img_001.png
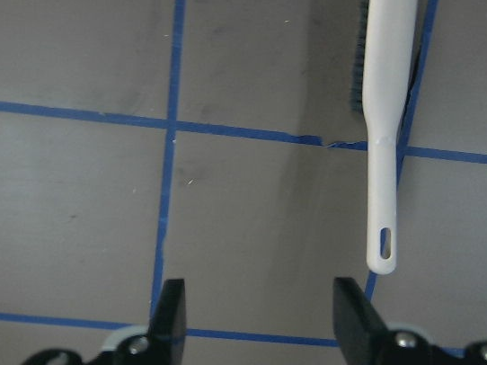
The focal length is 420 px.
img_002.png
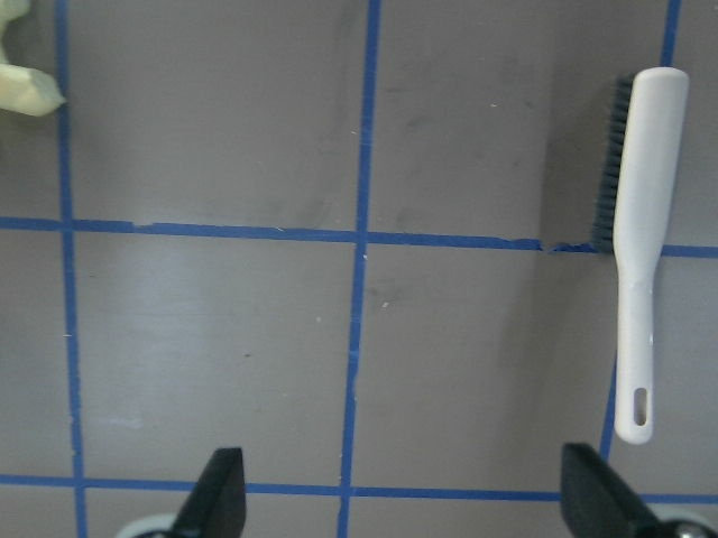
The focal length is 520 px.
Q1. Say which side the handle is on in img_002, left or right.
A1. Right.

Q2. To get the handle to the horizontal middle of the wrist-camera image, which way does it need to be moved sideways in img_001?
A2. Left.

